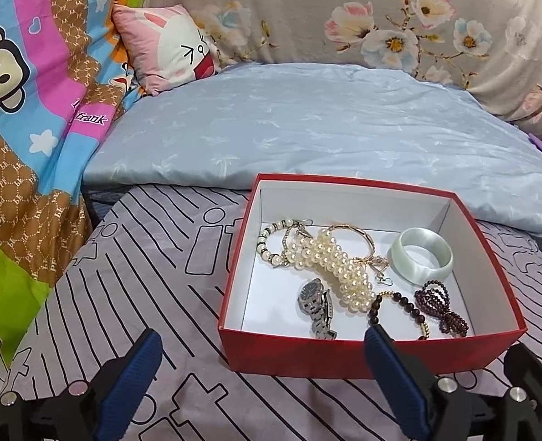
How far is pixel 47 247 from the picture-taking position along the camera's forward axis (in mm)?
310

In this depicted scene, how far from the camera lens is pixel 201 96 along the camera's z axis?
66.8cm

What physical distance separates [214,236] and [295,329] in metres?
0.145

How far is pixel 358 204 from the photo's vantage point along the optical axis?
30.0cm

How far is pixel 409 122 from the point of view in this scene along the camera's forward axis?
55.1 centimetres

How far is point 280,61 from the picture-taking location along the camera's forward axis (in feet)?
3.210

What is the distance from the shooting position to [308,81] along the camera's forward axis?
0.802 m

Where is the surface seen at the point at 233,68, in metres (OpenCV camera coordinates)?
(-0.132, -0.574, 0.935)

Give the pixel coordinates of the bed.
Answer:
[242,438]

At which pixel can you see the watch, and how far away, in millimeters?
(316, 304), 230 millimeters

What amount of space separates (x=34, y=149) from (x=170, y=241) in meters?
0.333

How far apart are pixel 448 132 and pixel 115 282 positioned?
2.292ft

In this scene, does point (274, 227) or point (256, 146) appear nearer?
point (274, 227)

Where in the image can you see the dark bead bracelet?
(398,306)

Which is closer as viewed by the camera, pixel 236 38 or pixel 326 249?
pixel 326 249

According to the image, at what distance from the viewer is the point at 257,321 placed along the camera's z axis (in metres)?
0.225

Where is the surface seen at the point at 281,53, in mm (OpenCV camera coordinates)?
(46, -652, 950)

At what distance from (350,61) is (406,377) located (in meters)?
1.125

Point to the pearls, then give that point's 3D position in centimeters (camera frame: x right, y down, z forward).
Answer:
(336, 268), at (5.9, 4.3, 24.5)

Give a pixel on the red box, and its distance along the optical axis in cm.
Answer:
[337, 359], 15.8 cm

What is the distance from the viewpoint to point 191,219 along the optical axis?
334 millimetres

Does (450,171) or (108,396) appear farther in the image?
(450,171)
